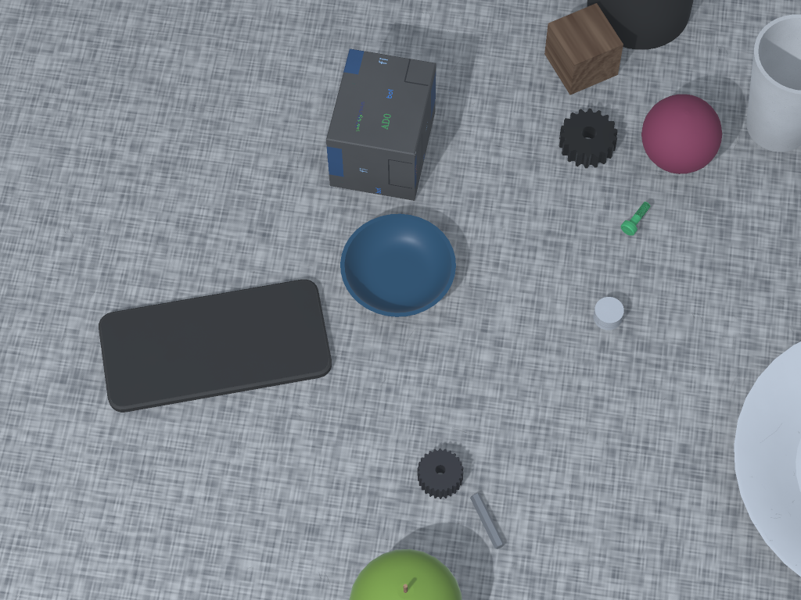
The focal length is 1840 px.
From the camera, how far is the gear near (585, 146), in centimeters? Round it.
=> 132 cm
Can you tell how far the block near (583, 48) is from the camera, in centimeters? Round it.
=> 133 cm
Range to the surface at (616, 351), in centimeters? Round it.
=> 126 cm
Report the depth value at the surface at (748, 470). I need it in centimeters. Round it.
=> 121 cm
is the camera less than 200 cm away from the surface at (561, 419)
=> yes
